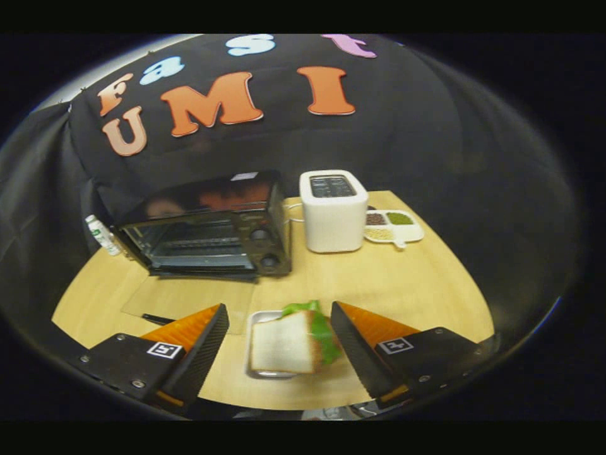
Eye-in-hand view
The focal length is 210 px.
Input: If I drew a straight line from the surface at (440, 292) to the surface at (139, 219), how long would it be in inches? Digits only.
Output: 23.2
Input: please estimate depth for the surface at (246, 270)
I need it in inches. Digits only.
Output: 14.9
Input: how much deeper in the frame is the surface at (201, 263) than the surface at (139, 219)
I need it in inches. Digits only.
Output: 4.7
